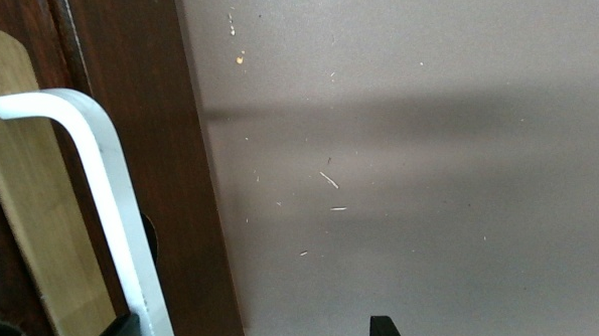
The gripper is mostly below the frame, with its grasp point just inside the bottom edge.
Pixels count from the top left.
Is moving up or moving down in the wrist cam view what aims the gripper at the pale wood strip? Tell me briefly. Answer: Should be up.
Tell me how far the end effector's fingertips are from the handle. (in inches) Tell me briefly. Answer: 3.1 inches, roughly.
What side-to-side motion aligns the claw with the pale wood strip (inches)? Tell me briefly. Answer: Maybe 3.0 inches to the left.
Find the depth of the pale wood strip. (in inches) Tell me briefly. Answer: Close to 5.0 inches.
